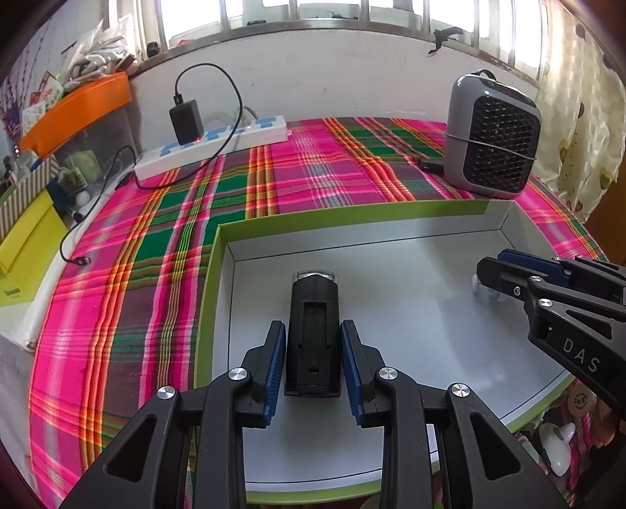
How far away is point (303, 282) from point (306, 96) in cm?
44.3

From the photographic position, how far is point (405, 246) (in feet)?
0.544

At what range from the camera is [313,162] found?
26.5 centimetres

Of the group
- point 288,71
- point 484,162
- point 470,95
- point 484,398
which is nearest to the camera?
point 484,398

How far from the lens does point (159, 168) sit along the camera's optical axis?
29.3cm

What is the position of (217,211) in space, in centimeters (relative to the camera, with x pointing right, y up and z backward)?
(-9.0, 5.2, -21.0)

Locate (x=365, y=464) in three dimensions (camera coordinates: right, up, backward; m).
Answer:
(0.024, -0.092, -0.082)

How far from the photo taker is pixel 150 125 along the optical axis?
382mm

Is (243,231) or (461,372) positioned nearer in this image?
(461,372)

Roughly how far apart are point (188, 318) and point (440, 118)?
60.8 centimetres

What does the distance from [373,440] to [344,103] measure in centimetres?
52.9

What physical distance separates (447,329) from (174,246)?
0.707ft

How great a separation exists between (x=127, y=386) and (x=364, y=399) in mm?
145

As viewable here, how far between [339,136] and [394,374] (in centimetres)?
34.5

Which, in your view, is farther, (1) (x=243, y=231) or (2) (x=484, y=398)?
(1) (x=243, y=231)

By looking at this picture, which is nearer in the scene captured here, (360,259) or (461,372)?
(461,372)

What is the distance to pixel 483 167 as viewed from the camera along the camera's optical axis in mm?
184

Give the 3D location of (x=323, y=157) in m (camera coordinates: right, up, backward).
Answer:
(0.013, 0.131, -0.271)

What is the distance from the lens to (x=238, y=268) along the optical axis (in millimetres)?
162

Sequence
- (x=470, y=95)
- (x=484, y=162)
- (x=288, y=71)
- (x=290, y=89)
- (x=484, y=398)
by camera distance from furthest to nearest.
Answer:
(x=290, y=89), (x=288, y=71), (x=484, y=162), (x=470, y=95), (x=484, y=398)

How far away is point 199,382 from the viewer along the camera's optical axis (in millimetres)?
82

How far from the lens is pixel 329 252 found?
0.166m

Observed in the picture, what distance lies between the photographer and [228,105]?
0.393 meters
